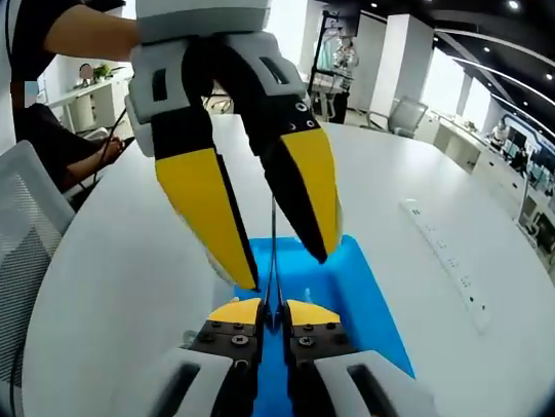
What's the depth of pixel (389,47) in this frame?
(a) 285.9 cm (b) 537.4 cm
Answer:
(a)
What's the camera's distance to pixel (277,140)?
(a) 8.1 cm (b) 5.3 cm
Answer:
(a)
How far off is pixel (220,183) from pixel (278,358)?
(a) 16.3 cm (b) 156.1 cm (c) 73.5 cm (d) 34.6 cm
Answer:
(a)
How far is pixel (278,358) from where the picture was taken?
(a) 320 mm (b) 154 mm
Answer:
(b)
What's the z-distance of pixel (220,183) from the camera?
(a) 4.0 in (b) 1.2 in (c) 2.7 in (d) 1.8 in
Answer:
(c)
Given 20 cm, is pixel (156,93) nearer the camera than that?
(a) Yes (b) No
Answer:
(a)
